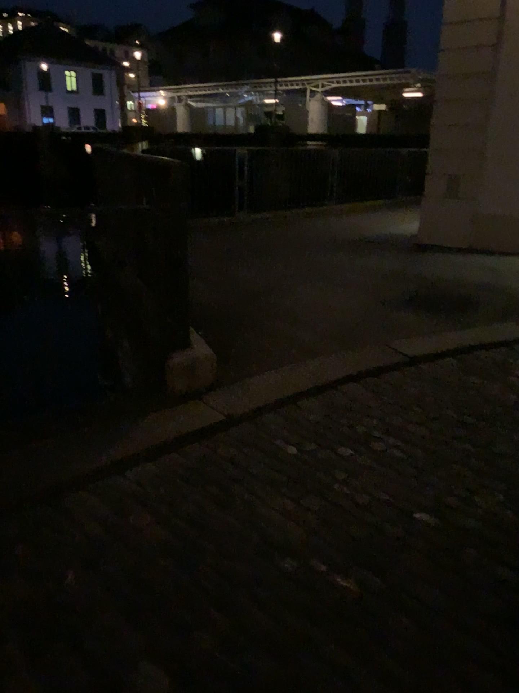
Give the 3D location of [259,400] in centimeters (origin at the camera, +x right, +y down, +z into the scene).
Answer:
(1, 34, 313)

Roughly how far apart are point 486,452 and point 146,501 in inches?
59.7

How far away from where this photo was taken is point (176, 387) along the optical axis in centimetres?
316

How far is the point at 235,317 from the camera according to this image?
4.36m

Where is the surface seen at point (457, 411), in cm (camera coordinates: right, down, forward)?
(104, 38, 299)

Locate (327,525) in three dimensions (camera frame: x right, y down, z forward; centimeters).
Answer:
(25, 69, 211)

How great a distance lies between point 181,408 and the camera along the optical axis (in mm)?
2986

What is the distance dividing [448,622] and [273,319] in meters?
2.88

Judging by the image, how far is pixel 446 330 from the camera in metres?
4.18

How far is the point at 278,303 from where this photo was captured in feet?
15.4

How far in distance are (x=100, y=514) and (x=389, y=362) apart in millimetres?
2086

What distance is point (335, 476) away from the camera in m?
2.44

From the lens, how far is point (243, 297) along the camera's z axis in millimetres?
4844

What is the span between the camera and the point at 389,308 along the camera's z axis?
463 cm

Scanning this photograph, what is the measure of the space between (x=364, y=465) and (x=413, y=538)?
1.72 feet

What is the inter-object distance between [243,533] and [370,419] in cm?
111

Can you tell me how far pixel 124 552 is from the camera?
1.97 metres
